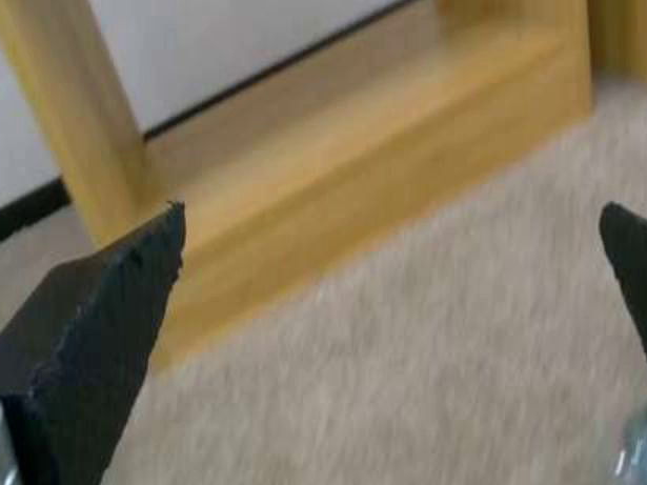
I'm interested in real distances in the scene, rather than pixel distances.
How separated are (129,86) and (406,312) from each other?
2.654 ft

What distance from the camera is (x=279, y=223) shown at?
0.580 metres

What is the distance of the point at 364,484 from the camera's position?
404 millimetres

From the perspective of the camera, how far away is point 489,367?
433mm

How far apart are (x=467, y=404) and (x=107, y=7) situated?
3.074ft

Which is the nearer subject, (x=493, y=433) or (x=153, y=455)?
(x=493, y=433)

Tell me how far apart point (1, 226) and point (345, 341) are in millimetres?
899

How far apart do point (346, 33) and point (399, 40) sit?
0.382 meters

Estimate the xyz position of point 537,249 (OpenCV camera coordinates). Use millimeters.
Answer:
(218, 5, 509)

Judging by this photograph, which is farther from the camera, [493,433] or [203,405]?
[203,405]

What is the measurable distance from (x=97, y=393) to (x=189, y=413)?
47.6 centimetres

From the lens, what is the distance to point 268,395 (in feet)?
1.685

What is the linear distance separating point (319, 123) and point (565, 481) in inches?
17.80

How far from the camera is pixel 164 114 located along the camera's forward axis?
3.686 ft

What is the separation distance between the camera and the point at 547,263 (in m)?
0.489

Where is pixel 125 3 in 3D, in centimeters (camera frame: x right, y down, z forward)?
(-39.5, -36.0, 103.7)

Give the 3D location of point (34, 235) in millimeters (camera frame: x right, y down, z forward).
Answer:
(-588, -12, 1075)

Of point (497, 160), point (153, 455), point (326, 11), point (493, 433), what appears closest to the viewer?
point (493, 433)

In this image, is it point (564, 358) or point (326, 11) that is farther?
point (326, 11)

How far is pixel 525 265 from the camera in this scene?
499 millimetres

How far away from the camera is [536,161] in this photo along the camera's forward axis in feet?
2.014

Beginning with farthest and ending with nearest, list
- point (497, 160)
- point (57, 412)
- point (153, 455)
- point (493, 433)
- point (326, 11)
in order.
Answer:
point (326, 11) → point (497, 160) → point (153, 455) → point (493, 433) → point (57, 412)

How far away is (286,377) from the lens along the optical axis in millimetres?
523
